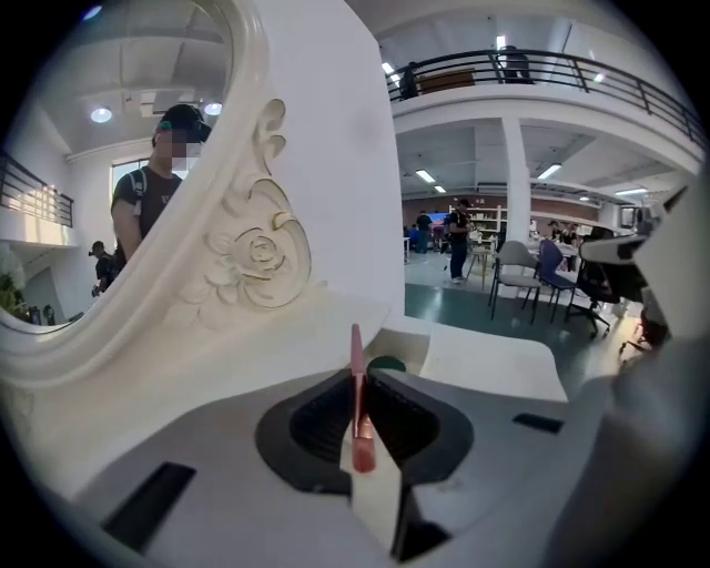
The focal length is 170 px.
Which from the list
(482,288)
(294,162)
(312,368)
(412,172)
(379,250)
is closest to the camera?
(312,368)

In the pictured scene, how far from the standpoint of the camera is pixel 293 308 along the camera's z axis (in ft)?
0.82

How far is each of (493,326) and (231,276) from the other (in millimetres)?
2195

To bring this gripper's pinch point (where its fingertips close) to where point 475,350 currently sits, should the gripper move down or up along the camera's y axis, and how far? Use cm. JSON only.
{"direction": "down", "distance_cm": 6.0}

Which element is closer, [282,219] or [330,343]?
[330,343]

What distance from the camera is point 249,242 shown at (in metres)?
0.18

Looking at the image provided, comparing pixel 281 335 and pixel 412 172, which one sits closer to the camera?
pixel 281 335

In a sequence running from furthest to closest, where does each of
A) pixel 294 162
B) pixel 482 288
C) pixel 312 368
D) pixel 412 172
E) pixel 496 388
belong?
pixel 412 172 > pixel 482 288 > pixel 294 162 > pixel 496 388 > pixel 312 368

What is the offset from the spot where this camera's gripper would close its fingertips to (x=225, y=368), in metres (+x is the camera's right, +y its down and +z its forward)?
(-0.147, 0.036, 0.028)

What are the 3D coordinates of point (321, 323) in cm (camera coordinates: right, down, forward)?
(-4.9, 5.2, 22.0)

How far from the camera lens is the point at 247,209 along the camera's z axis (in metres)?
0.17

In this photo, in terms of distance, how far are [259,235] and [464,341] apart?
371 mm

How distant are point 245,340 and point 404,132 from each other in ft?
10.13

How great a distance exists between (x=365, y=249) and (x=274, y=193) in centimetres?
30.3

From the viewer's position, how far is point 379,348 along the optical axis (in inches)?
9.80

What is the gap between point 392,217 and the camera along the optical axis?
60.8 centimetres

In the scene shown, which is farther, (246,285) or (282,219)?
(282,219)

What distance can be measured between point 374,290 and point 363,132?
1.617ft

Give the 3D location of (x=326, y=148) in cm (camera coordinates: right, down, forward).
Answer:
(-6.4, -28.9, 29.0)

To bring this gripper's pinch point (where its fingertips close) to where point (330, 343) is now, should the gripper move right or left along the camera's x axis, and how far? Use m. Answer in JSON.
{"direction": "left", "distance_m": 0.038}

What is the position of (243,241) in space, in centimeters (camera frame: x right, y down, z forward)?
(-13.5, -5.2, 17.3)

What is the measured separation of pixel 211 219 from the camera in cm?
14.1

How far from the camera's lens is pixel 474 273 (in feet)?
10.26

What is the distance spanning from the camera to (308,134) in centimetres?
24.8

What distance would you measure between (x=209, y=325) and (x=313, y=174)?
300 mm

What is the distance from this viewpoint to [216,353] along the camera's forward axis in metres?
0.16

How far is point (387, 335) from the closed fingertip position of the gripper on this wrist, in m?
0.14
